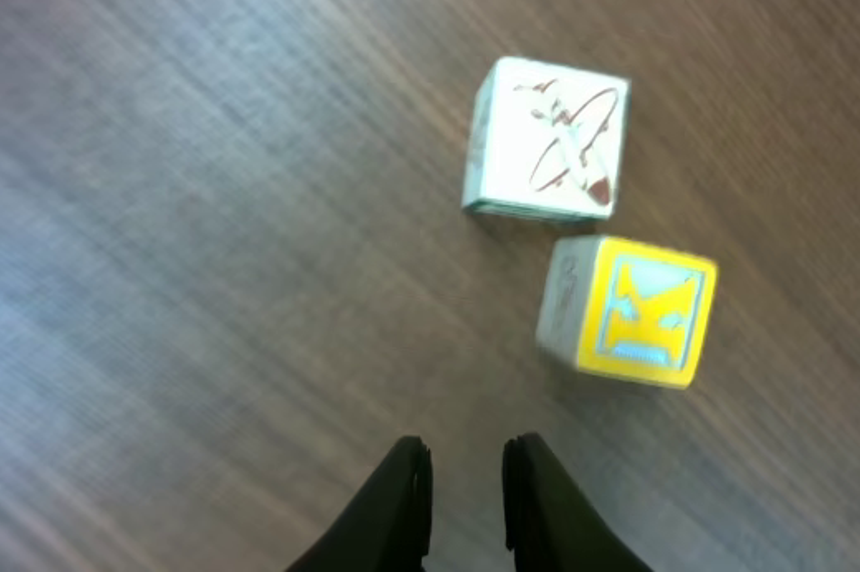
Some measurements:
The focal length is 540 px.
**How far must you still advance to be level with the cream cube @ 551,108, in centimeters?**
~4.6 cm

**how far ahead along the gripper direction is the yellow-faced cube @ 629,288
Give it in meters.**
~0.035 m

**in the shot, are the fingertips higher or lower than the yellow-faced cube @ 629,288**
lower

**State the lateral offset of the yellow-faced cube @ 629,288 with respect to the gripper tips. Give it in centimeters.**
3.5 cm right

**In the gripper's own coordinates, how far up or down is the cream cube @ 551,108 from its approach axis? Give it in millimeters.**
54 mm up

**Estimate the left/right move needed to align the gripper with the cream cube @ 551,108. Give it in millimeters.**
17 mm right

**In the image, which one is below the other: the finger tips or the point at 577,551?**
the point at 577,551

